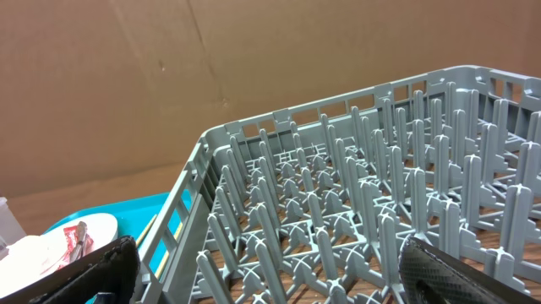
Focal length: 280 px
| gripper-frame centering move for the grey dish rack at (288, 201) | 26 millimeters right / 148 millimeters down |
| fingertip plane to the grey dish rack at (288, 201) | 242 millimeters |
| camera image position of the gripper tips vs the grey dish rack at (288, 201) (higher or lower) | lower |
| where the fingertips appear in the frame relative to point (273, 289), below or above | above |
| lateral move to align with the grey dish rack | 26 millimeters right |
